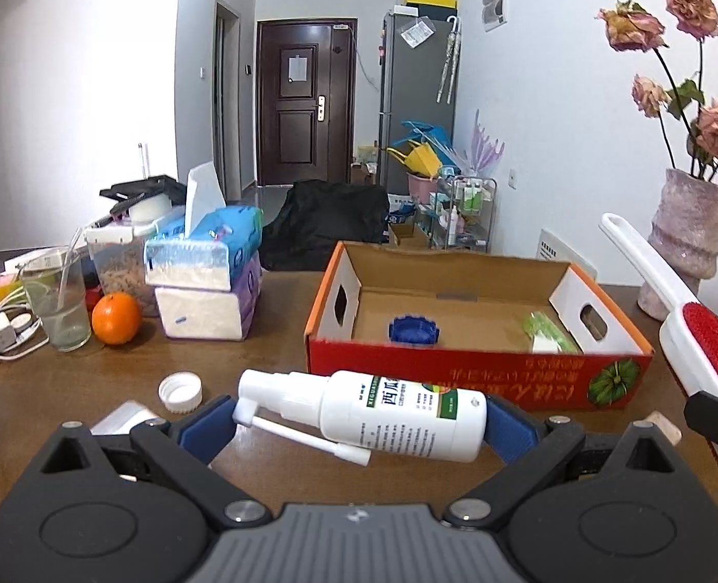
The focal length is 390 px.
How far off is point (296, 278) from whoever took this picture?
556 millimeters

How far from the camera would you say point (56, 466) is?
64 millimeters

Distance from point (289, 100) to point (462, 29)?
2420 millimeters

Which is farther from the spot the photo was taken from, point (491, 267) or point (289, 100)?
point (289, 100)

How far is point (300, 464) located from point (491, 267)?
356 millimeters

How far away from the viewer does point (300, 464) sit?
269 millimeters

